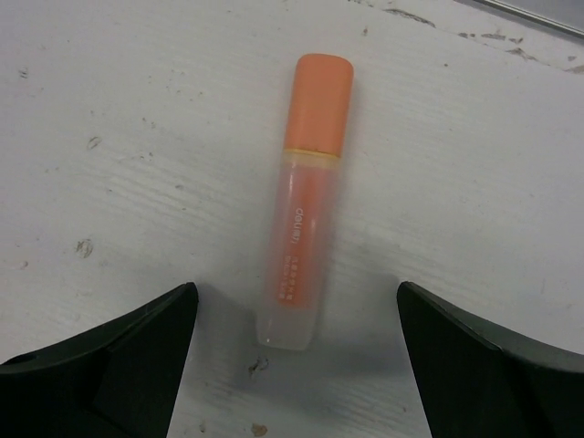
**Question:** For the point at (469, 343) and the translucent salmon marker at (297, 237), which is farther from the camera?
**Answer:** translucent salmon marker at (297, 237)

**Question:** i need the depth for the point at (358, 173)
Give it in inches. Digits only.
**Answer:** 6.1

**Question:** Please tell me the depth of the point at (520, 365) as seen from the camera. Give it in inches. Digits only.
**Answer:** 2.8

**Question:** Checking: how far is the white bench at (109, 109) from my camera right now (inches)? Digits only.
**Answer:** 6.1

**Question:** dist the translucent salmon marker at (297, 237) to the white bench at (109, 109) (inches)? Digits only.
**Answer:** 3.9

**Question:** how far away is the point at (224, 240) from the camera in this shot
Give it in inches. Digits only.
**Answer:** 6.0

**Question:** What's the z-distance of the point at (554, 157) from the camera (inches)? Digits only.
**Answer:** 6.2

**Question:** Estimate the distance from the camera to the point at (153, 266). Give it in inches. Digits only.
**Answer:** 6.0

